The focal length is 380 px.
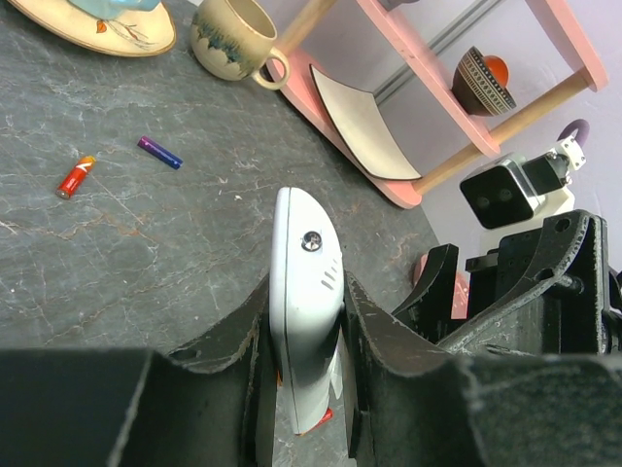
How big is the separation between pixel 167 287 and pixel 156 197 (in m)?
0.088

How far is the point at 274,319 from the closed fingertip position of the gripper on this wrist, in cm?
5.0

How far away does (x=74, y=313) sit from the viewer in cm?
25.3

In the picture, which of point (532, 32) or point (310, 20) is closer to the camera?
point (310, 20)

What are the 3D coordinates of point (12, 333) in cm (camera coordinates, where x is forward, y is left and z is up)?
(22.5, 18.2, -5.9)

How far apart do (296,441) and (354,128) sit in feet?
1.616

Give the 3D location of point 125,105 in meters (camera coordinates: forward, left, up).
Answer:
(0.375, 0.190, 0.128)

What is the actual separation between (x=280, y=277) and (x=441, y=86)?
0.549m

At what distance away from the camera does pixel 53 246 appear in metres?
0.265

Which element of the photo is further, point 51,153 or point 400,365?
point 51,153

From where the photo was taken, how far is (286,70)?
51.1cm

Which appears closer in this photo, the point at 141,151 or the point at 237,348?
the point at 237,348

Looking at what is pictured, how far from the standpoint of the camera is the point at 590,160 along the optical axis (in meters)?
0.655

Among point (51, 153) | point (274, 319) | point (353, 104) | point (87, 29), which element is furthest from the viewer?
point (353, 104)

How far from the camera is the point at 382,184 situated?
66.1 cm

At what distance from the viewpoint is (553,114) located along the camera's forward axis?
0.691 meters

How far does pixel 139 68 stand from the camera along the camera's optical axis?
41.5 centimetres

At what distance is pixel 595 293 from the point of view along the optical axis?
17.3 cm

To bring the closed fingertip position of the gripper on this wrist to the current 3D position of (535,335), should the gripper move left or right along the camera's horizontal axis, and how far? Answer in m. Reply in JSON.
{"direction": "right", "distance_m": 0.103}

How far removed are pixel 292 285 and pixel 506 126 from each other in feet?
2.193

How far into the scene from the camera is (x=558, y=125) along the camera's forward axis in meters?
0.686

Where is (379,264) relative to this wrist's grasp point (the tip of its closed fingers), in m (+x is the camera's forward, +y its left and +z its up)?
(0.421, -0.096, -0.025)

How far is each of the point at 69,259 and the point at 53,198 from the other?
5.0 cm

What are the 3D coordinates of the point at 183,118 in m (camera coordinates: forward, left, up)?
(0.425, 0.150, 0.130)

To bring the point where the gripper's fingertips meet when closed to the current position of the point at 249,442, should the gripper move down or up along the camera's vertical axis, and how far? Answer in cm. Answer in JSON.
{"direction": "down", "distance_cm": 2.0}

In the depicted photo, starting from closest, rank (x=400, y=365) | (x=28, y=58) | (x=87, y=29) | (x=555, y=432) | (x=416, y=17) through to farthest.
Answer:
(x=555, y=432) → (x=400, y=365) → (x=28, y=58) → (x=87, y=29) → (x=416, y=17)

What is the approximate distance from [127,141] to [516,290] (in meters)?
0.343
